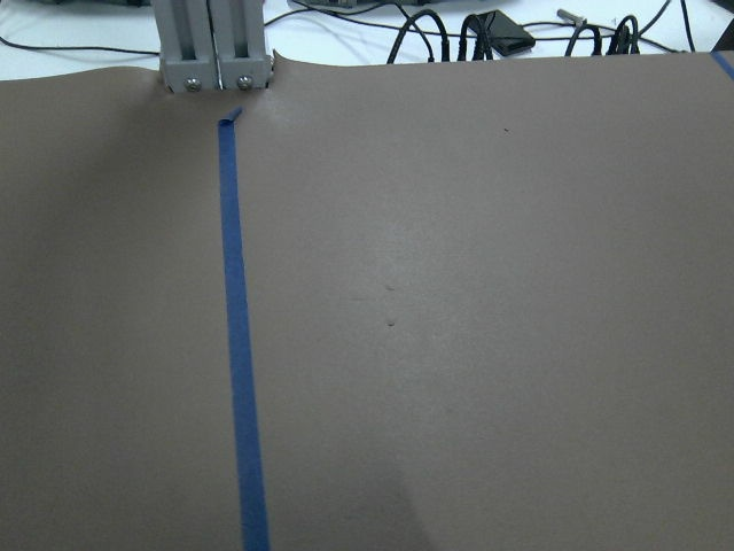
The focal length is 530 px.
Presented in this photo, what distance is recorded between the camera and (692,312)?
286 mm

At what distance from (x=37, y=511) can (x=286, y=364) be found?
11.1 centimetres

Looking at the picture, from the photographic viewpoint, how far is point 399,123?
1.159 feet

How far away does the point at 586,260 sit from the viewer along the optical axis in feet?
0.986

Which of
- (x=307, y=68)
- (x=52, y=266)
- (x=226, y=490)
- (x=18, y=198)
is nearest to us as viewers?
(x=226, y=490)

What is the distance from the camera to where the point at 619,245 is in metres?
0.309

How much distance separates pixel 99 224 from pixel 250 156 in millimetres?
94

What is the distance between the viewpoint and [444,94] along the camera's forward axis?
0.376 metres

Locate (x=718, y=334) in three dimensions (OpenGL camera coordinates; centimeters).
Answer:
(18.4, -3.2, -27.9)

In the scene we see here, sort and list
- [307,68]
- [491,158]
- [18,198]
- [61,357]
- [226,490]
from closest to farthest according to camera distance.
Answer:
[226,490] < [61,357] < [18,198] < [491,158] < [307,68]

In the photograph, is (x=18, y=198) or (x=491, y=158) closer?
(x=18, y=198)

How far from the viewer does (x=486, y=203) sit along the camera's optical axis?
31.9 centimetres

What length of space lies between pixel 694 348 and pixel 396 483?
17.2cm

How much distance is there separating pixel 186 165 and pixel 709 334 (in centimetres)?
30.4

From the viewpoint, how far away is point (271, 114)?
0.345 meters

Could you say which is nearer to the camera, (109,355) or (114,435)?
(114,435)

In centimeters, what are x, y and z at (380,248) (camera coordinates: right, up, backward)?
(0.6, 1.4, -29.2)

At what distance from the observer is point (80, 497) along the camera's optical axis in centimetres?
20.7

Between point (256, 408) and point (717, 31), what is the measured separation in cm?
75.2

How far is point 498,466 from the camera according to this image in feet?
0.750

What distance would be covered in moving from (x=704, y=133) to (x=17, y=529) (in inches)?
18.02

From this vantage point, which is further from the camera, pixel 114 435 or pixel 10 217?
pixel 10 217

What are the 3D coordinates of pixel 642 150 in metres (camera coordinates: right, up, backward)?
(0.187, 0.084, -0.361)
